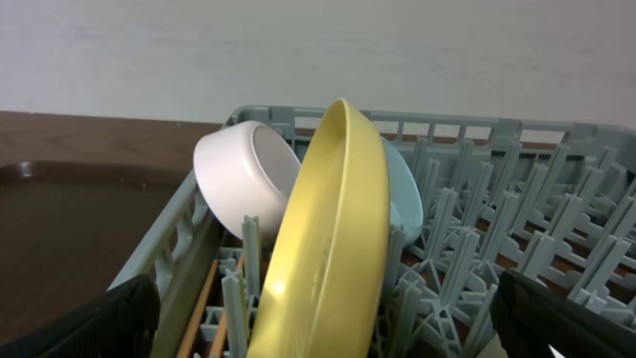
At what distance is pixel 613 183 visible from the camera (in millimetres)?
425

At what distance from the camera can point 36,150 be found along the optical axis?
50.9cm

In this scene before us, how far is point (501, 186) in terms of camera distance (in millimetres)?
414

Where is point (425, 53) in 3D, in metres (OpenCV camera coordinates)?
(0.174, -0.203, 0.549)

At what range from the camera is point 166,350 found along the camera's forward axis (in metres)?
0.220

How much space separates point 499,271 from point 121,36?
63.3 cm

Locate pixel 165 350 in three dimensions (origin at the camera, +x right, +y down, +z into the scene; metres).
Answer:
(-0.097, 0.110, 0.218)

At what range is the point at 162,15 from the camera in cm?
53.8

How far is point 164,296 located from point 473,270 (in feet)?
0.863

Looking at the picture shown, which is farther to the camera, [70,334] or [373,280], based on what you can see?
[373,280]

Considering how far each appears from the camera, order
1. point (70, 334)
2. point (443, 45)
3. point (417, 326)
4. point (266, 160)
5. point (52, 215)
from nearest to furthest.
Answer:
point (70, 334), point (417, 326), point (266, 160), point (52, 215), point (443, 45)

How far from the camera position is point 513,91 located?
57.0 centimetres

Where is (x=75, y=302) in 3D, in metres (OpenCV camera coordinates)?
(-0.203, 0.104, 0.284)

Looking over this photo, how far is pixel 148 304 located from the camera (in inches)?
3.60

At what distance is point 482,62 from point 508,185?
9.51 inches

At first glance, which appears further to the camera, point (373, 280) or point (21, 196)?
point (21, 196)

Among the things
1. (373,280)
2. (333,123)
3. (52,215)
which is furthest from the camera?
(52,215)

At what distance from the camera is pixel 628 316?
0.280 m

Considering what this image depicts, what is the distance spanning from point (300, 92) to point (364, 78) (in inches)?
4.37

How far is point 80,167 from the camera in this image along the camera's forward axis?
0.454 meters

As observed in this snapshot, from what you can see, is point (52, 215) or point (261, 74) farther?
point (261, 74)

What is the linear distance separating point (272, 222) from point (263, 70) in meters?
0.365

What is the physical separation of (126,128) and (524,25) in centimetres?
66.9
